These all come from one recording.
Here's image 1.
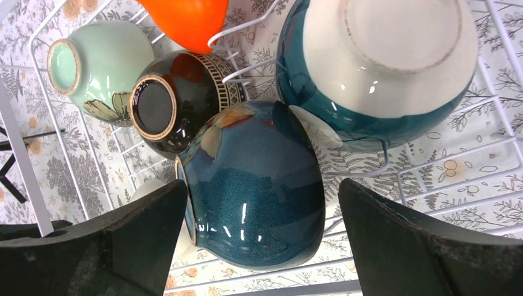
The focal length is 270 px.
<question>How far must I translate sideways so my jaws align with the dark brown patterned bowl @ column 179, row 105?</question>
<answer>6.5cm to the left</answer>
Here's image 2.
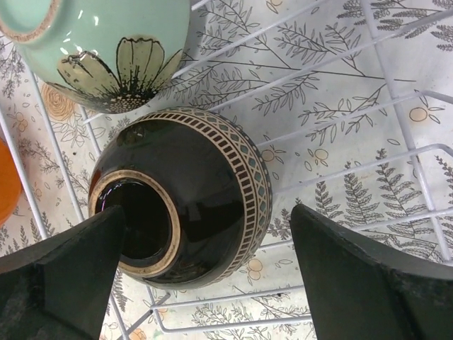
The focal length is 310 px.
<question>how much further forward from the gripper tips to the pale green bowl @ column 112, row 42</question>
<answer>7.0cm</answer>
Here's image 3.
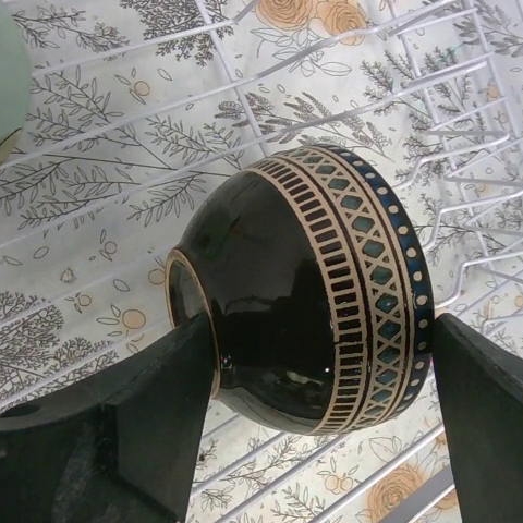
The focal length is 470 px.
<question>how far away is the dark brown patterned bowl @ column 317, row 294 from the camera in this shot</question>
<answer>12.6cm</answer>
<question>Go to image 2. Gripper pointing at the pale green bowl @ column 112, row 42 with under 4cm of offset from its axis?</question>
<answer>nope</answer>
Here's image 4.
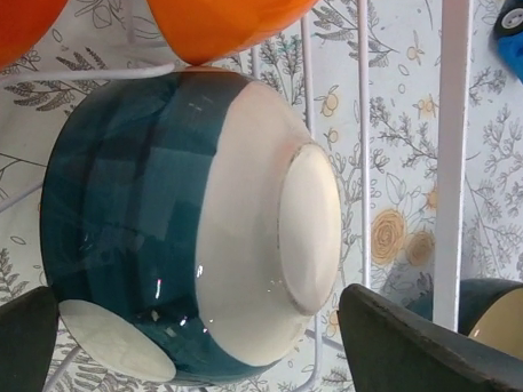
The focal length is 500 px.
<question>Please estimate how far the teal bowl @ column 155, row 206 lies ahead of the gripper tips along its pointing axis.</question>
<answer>0.5cm</answer>
